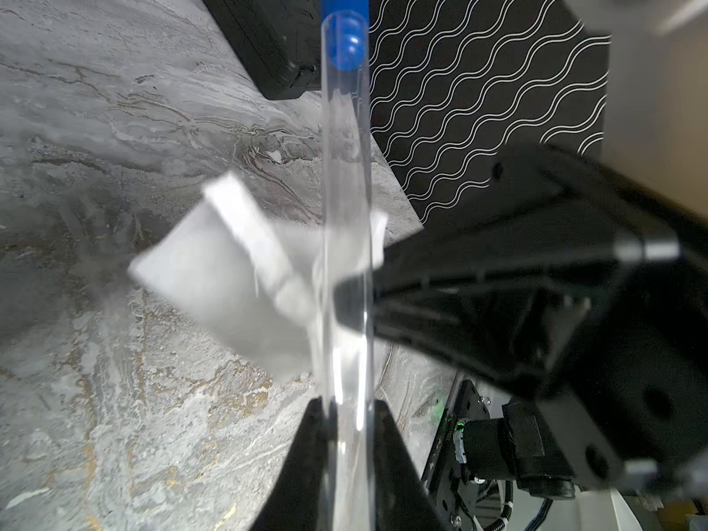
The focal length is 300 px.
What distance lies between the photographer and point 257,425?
0.243 metres

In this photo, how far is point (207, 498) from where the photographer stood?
203 millimetres

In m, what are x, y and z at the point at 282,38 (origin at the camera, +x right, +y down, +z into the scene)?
(-0.089, -0.264, 0.356)

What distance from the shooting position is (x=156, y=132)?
265 mm

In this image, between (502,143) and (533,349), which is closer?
(533,349)

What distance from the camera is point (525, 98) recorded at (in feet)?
1.619

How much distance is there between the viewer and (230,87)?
0.352m

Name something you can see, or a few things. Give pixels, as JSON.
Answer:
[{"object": "crumpled white tissue", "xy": [228, 276]}, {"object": "clear test tube", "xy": [345, 229]}]

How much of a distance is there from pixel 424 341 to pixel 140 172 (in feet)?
0.859

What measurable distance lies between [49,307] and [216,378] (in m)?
0.110

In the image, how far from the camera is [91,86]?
23.7cm

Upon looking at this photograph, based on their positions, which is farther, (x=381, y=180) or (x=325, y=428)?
(x=381, y=180)

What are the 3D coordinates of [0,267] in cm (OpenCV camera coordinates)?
(-20.3, 0.1, 16.8)

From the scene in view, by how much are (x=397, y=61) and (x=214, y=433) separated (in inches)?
25.02

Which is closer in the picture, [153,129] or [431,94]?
[153,129]

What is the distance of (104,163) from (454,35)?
1.845ft

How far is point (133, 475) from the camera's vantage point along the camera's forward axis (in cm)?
18.1

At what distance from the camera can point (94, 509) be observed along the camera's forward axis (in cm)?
16.6
